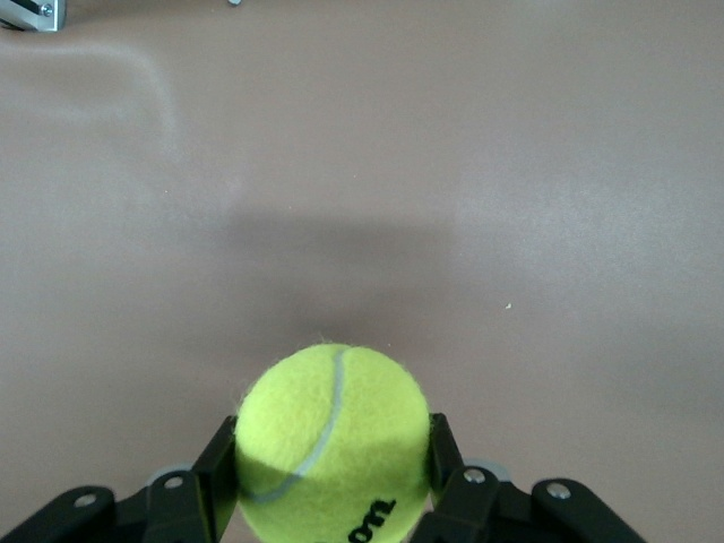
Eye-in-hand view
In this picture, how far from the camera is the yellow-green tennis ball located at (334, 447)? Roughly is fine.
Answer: 124 mm
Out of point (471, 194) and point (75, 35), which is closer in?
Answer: Point (471, 194)
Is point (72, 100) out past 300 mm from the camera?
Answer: Yes
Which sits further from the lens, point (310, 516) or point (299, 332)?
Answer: Point (299, 332)
